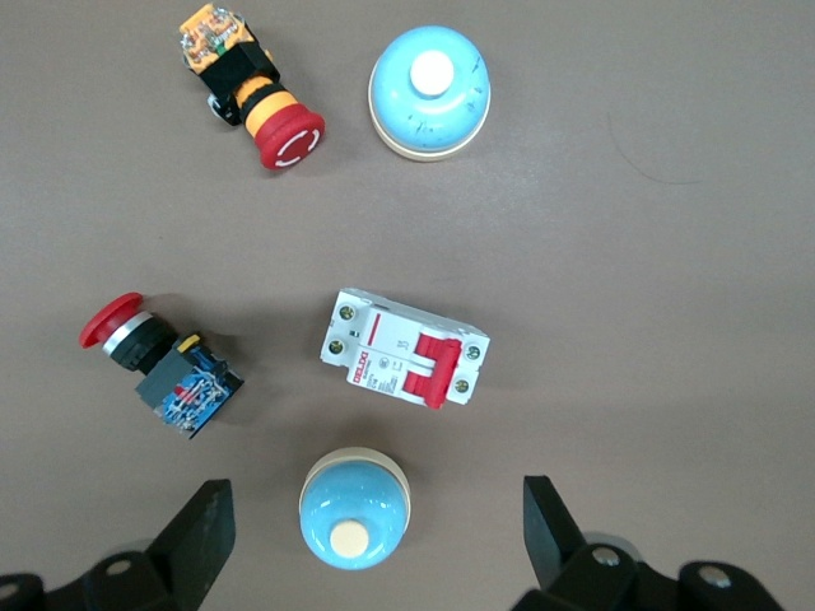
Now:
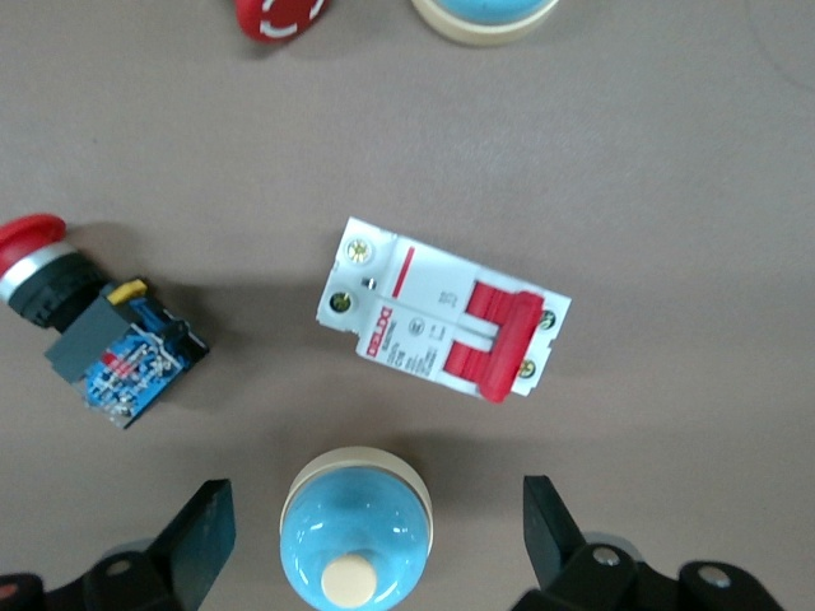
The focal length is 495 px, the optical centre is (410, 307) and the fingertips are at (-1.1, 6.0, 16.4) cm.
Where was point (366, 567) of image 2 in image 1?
[361, 529]
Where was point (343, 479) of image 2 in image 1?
[342, 469]
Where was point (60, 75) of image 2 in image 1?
[136, 194]
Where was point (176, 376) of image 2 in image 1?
[224, 400]
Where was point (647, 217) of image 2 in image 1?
[553, 273]
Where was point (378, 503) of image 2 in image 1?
[367, 485]
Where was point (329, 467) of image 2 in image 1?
[332, 462]
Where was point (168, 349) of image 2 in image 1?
[218, 382]
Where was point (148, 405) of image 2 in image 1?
[205, 422]
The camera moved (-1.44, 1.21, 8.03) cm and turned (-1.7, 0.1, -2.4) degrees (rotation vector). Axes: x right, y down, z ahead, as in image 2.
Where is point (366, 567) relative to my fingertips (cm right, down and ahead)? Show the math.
Match in image 1: (361, 529)
Lens distortion: small
Without the rotation = (361, 529) rotated by (1.7, -0.1, 2.4) degrees = (352, 509)
Disparity in y = 509 − 567 = -58 px
Pixels from centre = 509 − 307 = 202 px
Depth = (focal length × move down − pixels from centre × move ahead) ÷ disparity = (495 × 1.21 − 202 × 8.03) ÷ (-58) = (598.95 − 1622.06) ÷ (-58) = -1023.11 ÷ (-58) = 17.6 cm
Right of the camera = (x − centre x) × depth ÷ focal length = (366 − 410) × 17.6 ÷ 495 = -1.6 cm
Down from the camera = (y − centre y) × depth ÷ focal length = (567 − 307) × 17.6 ÷ 495 = 9.2 cm
From the fingertips = (right, down, depth) − fingertips = (-1.6, 9.2, 17.6) − (-1.1, 6.0, 16.4) = (-0.5, 3.2, 1.2) cm
Would closing now pinch that exact spot? no
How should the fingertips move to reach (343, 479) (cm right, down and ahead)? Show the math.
Match in image 1: (342, 469)
Lens distortion: small
Without the rotation = (342, 469) rotated by (1.7, -0.1, 2.4) degrees = (335, 450)
Disparity in y = 450 − 479 = -29 px
Pixels from centre = 450 − 307 = 143 px
Depth = (focal length × move down − pixels from centre × move ahead) ÷ disparity = (495 × 1.21 − 143 × 8.03) ÷ (-29) = (598.95 − 1148.29) ÷ (-29) = -549.34 ÷ (-29) = 18.9 cm
Right of the camera = (x − centre x) × depth ÷ focal length = (343 − 410) × 18.9 ÷ 495 = -2.6 cm
Down from the camera = (y − centre y) × depth ÷ focal length = (479 − 307) × 18.9 ÷ 495 = 6.6 cm
From the fingertips = (right, down, depth) − fingertips = (-2.6, 6.6, 18.9) − (-1.1, 6.0, 16.4) = (-1.5, 0.6, 2.5) cm
Would closing now pinch that exact spot? no
